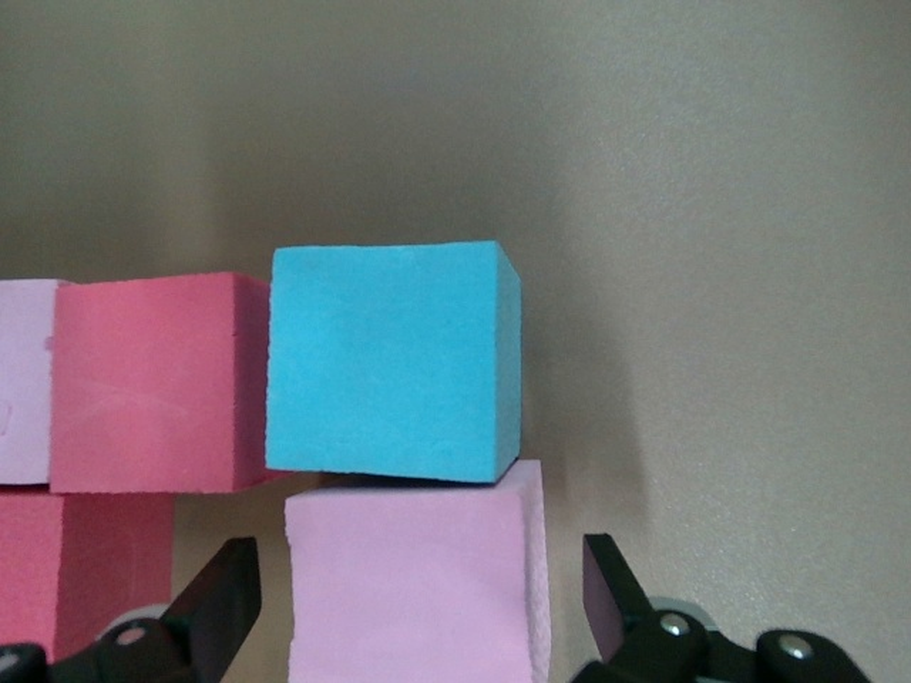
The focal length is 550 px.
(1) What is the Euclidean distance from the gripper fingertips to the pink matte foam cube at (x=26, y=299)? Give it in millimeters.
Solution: 137
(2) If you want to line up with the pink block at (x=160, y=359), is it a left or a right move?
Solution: left
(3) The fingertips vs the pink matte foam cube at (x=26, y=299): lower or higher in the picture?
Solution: lower
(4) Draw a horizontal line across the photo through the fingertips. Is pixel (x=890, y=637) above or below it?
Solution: below
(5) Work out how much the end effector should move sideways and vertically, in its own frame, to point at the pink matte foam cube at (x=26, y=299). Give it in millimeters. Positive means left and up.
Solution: 116, 73
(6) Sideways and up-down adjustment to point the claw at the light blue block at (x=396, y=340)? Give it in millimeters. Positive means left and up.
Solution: 5, 63
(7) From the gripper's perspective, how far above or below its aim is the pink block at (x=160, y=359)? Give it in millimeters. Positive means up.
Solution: 57
